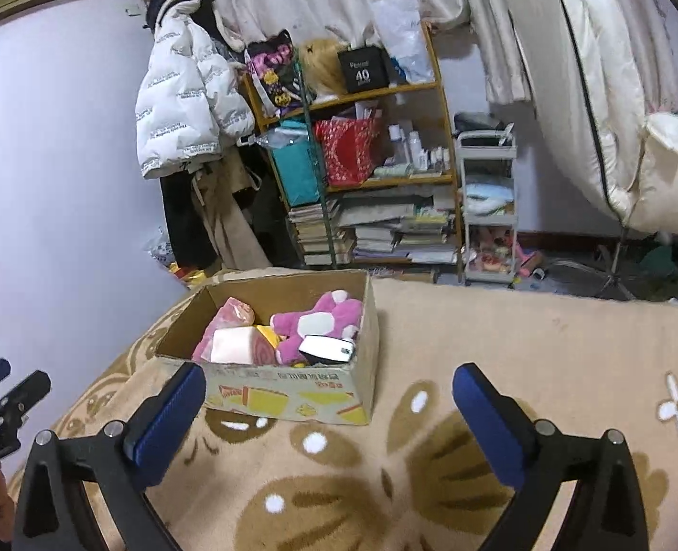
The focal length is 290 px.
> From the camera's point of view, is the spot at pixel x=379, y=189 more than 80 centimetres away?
yes
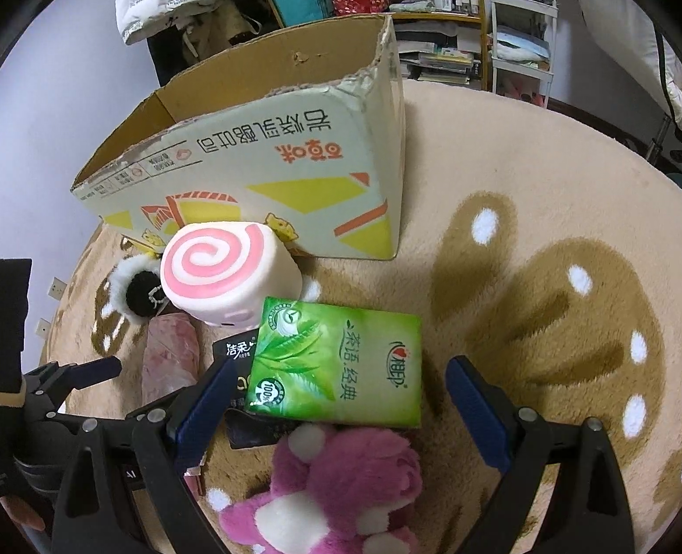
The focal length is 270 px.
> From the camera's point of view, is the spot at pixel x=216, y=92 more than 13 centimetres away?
yes
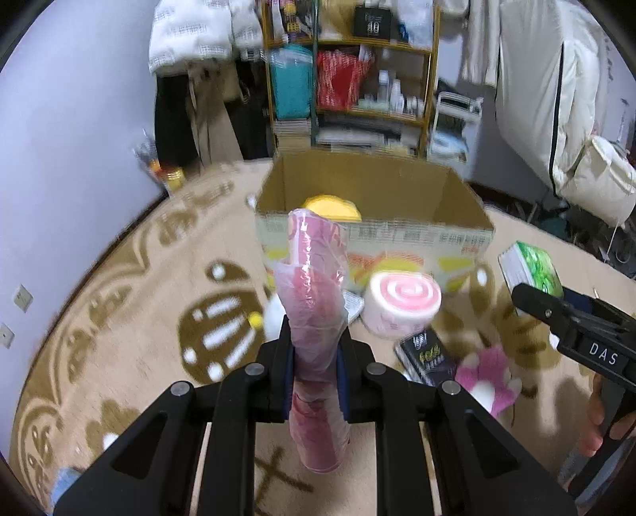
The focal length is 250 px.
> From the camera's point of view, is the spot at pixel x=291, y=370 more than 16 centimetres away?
no
